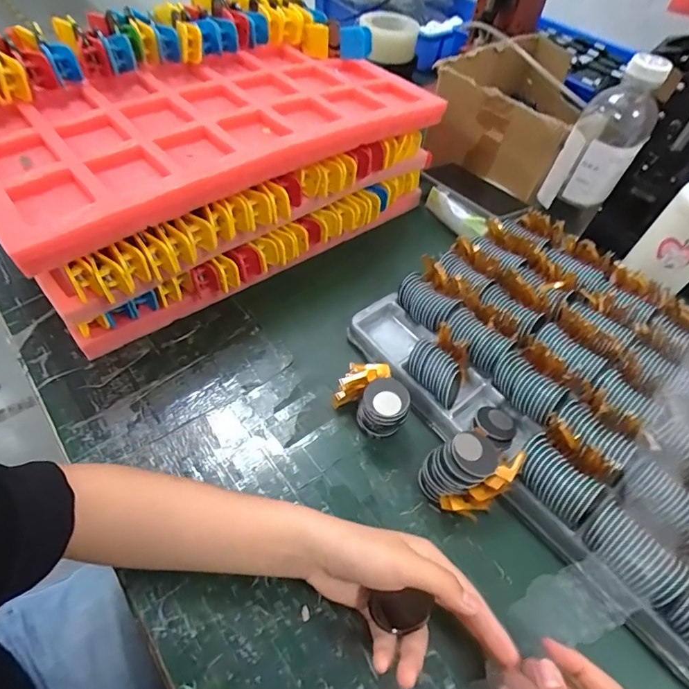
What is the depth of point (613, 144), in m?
0.492
